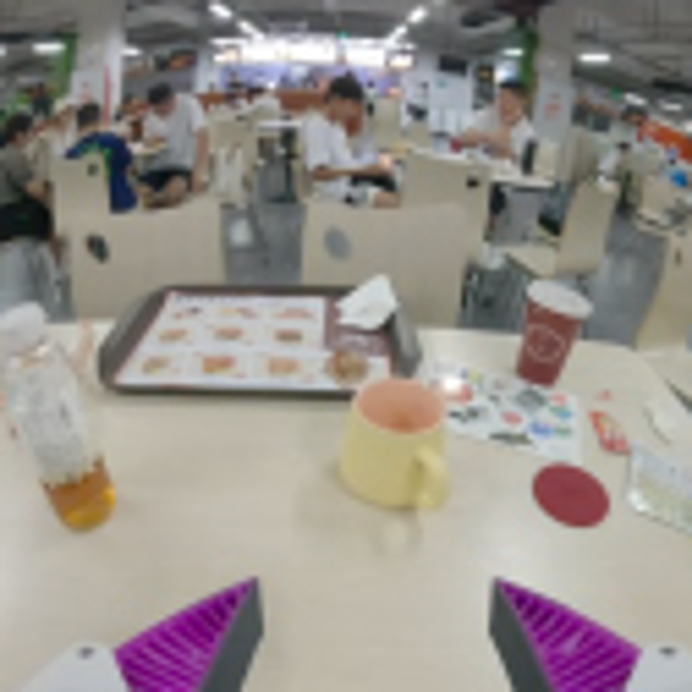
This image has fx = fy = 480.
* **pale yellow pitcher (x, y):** [403, 442]
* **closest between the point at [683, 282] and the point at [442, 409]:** the point at [442, 409]
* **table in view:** yes
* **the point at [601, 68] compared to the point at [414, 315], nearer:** the point at [414, 315]
